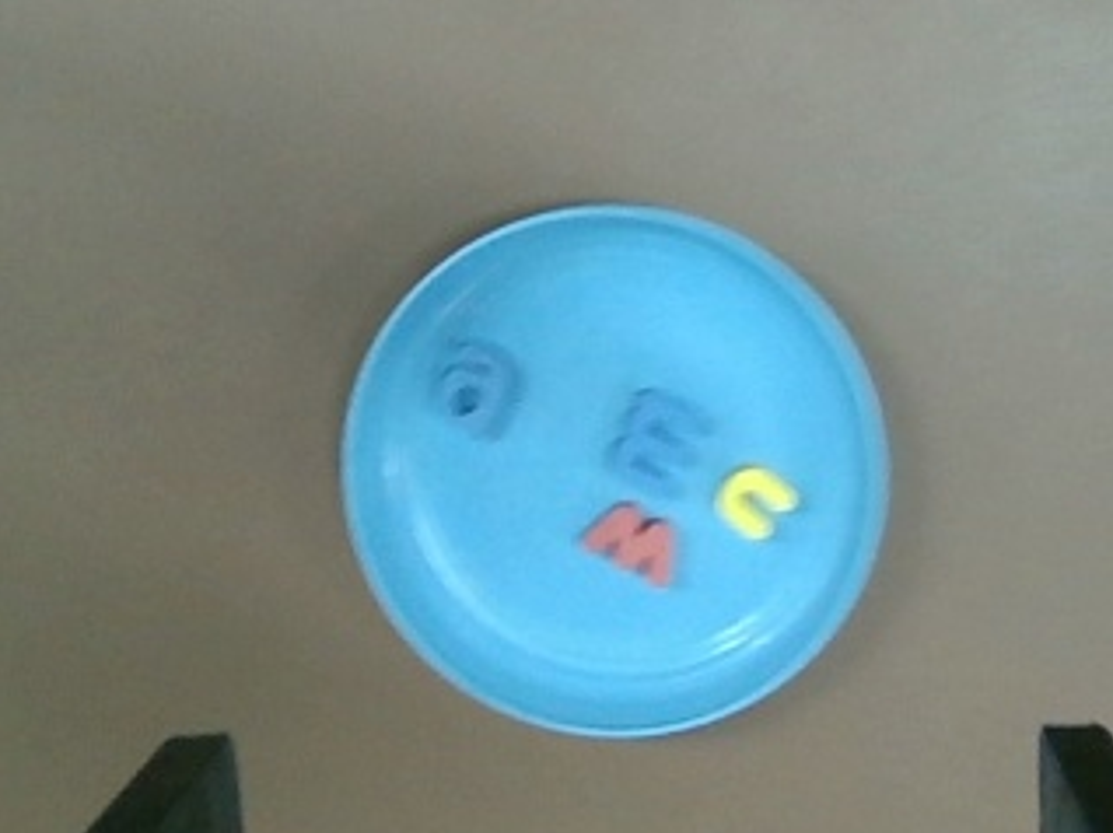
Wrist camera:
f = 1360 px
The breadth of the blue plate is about 200 mm.
